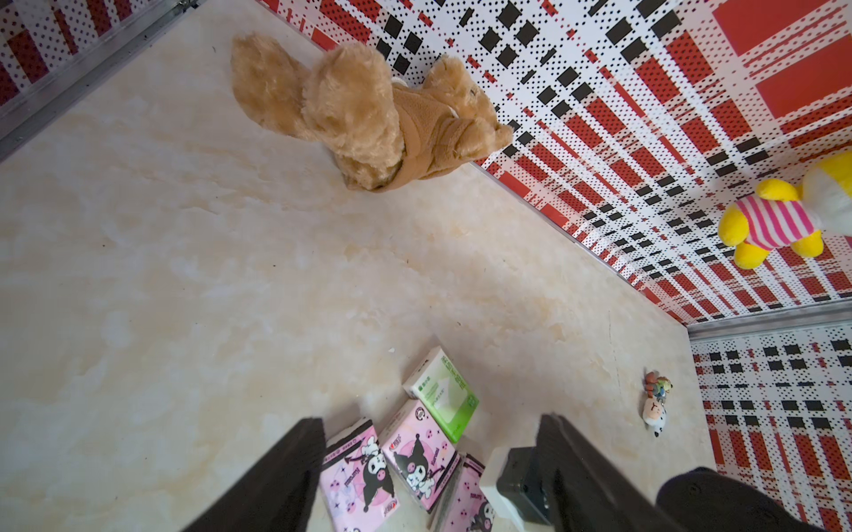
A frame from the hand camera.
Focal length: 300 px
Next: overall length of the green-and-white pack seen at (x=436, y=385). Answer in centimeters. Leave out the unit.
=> 8
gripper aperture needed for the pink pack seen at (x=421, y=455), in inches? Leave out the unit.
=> 2
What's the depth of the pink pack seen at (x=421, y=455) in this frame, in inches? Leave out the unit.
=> 11
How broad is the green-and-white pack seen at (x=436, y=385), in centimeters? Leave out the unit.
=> 5
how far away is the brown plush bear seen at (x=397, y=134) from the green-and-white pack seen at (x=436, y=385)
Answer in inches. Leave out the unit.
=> 9
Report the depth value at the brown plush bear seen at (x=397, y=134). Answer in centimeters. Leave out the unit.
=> 28
